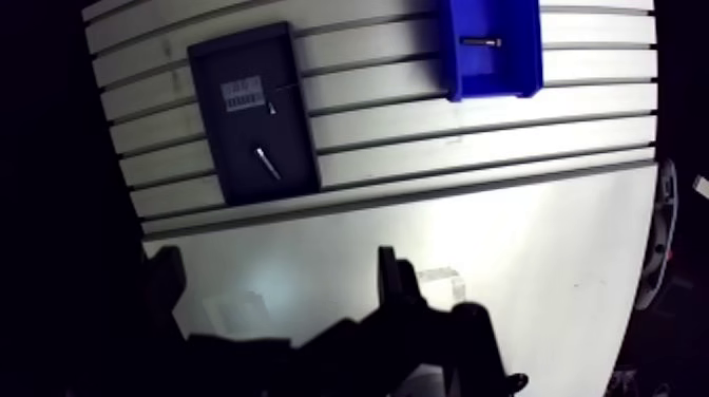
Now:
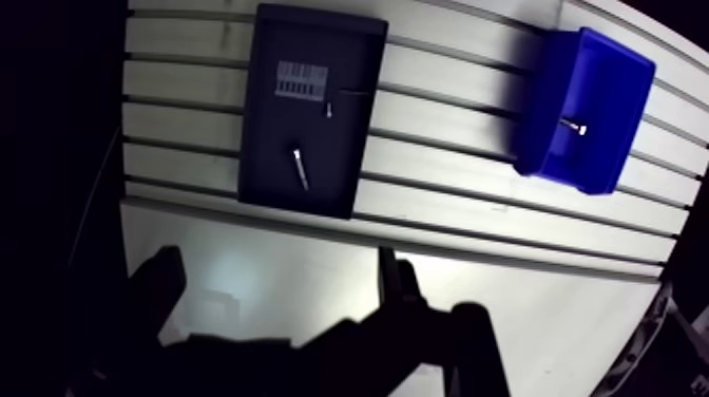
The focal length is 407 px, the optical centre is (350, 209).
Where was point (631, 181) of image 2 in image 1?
[578, 72]
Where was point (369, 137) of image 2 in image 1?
[312, 119]
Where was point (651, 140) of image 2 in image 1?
[581, 28]
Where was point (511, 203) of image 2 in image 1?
[463, 132]
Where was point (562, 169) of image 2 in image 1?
[494, 84]
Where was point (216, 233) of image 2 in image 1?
[223, 241]
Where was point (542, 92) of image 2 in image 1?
[442, 23]
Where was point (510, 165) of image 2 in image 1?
[444, 99]
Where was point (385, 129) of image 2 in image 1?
[323, 107]
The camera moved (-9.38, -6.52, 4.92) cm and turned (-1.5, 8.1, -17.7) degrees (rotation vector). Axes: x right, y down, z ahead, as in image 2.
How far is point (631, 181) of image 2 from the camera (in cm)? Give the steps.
Match in image 1: (578, 72)
Lens distortion: too large to triangulate
Estimated depth ≈ 43.9 cm
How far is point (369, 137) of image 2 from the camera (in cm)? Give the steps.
Match in image 1: (312, 119)
Lens distortion: small
Corrected for the turn = (312, 119) rotated by (1.5, -8.1, 17.7) degrees = (285, 90)
Parallax in x = 285 - 369 = -84 px
Pixels from centre = 285 - 350 = -65 px
Depth = (focal length * move right - pixels from centre * move ahead) / parallax = (407 * (-9.38) - (-65) * 4.92) / (-84) = (-3817.66 - (-319.8)) / (-84) = -3497.86 / (-84) = 41.6 cm
